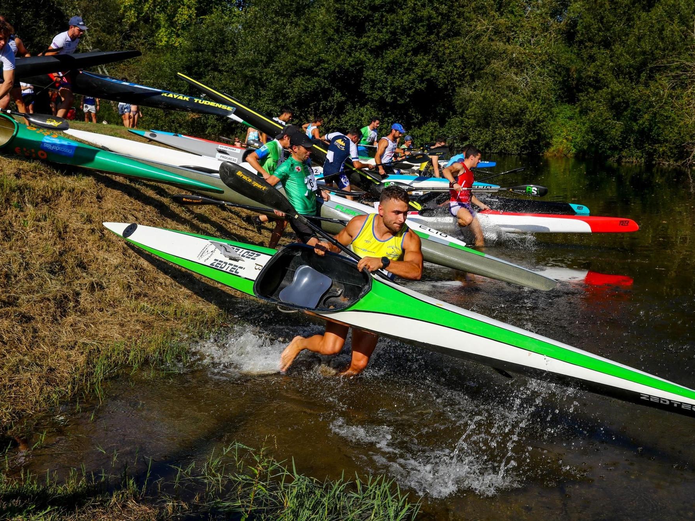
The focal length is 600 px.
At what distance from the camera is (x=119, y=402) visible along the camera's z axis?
180 inches

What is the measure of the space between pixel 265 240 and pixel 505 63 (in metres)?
24.7

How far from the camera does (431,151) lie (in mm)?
15660

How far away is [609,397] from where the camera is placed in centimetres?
438

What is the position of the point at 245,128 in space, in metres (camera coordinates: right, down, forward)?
(-4.82, -6.24, 28.37)

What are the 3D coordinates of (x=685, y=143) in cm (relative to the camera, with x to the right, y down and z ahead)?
(1197, -416, 2161)

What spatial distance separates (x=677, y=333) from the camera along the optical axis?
6.30 metres

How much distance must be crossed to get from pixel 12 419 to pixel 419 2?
25.1 m

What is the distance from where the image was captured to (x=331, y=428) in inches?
173

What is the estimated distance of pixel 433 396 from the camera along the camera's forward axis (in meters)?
5.02

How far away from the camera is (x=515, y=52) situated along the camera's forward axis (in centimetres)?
3044

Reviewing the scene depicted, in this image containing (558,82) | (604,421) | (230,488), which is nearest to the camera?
(230,488)

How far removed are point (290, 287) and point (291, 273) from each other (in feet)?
0.51

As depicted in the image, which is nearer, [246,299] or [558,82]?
[246,299]

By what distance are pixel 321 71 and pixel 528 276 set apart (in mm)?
21055

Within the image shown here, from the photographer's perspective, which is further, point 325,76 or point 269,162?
point 325,76

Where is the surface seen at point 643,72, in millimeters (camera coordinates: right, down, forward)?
(12621, -8032, 25944)

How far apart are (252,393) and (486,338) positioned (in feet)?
6.27

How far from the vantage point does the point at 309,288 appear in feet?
18.0

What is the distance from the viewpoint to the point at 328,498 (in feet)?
11.3

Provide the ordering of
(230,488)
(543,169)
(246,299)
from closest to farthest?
1. (230,488)
2. (246,299)
3. (543,169)

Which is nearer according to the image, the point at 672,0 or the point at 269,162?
the point at 269,162

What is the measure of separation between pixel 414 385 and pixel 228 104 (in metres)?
7.10
